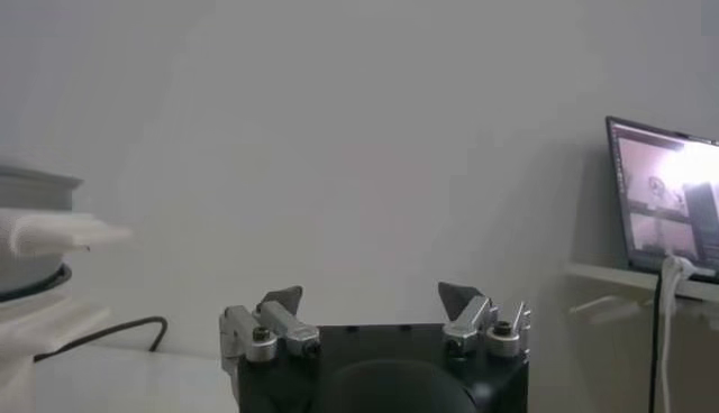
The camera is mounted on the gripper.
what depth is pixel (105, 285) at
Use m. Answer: approximately 0.526 m
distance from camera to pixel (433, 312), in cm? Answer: approximately 60.8 cm
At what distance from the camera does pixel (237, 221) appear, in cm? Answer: approximately 56.0 cm
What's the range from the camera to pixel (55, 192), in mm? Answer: approximately 247 mm
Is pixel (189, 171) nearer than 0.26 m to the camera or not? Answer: no
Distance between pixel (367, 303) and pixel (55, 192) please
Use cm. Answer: approximately 43.4 cm
